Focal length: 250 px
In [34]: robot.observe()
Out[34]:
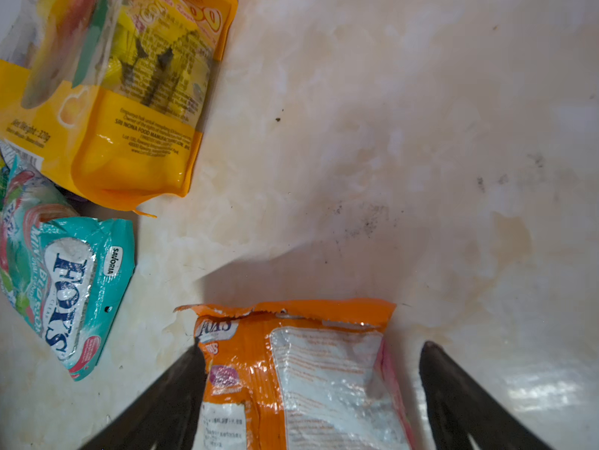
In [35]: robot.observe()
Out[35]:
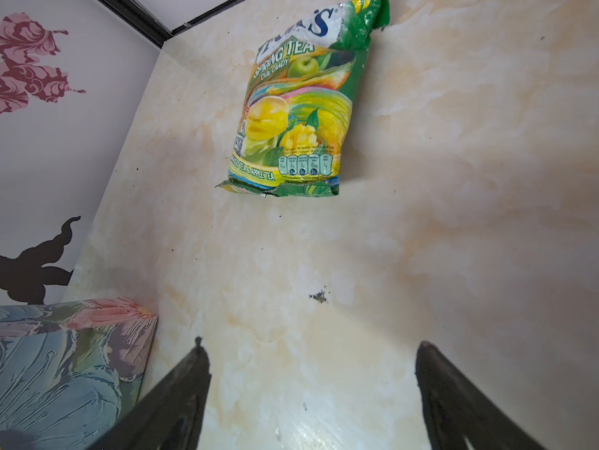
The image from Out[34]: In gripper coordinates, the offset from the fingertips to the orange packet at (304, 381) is 2 millimeters to the left, 36 millimeters down and 13 millimeters forward.
